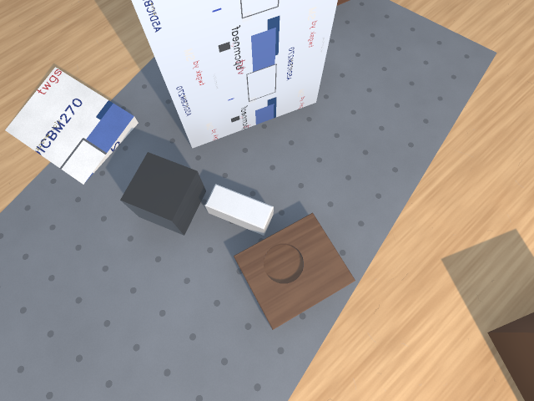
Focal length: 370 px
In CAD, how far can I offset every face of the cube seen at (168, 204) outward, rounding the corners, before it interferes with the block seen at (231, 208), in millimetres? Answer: ~9 mm.
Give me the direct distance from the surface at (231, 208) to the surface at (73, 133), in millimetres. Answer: ~143 mm.
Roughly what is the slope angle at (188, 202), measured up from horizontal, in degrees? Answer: ~90 degrees.
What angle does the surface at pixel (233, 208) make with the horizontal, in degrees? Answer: ~0 degrees.
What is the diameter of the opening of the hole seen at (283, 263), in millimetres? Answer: ~26 mm.
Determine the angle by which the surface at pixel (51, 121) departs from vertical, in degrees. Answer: ~81 degrees.
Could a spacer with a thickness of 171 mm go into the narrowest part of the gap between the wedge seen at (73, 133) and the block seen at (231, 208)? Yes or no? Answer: No.
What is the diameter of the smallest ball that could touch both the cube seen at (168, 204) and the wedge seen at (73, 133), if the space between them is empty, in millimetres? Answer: ~44 mm.
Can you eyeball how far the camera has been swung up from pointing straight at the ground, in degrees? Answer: ~20 degrees.
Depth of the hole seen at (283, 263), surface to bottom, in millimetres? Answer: ~3 mm.
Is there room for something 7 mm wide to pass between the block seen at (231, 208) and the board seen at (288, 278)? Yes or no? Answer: No.
